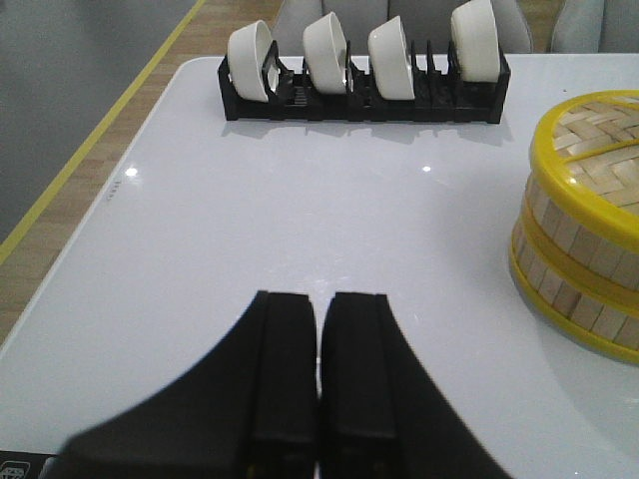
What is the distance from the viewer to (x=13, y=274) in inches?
63.77

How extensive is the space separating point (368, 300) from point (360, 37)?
971 millimetres

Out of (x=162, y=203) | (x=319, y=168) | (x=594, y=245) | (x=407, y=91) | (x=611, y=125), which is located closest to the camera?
(x=594, y=245)

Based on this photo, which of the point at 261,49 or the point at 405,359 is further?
the point at 261,49

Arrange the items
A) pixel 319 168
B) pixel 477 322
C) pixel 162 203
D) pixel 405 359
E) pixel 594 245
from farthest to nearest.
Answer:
1. pixel 319 168
2. pixel 162 203
3. pixel 477 322
4. pixel 594 245
5. pixel 405 359

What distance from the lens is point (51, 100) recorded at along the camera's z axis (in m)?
1.975

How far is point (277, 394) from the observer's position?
80 mm

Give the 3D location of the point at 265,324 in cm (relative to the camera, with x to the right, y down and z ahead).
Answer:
(-1.1, 2.2, 10.0)

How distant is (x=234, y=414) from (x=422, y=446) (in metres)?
0.027

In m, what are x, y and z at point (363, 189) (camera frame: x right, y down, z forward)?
(0.054, -0.035, 0.609)

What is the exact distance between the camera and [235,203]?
0.600m

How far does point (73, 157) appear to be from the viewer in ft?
6.842

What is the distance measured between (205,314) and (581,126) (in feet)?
1.257

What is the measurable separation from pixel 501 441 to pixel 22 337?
434 millimetres

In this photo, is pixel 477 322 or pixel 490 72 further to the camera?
pixel 490 72

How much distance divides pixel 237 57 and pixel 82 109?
177.2 centimetres

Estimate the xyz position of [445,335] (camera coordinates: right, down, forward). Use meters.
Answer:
(0.114, 0.108, 0.447)

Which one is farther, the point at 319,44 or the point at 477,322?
the point at 319,44

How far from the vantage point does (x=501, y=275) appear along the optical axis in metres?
0.496

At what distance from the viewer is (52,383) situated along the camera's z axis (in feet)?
1.412

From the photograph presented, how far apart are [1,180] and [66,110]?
479 mm

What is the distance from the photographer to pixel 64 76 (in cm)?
205.6

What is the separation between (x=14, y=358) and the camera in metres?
0.451
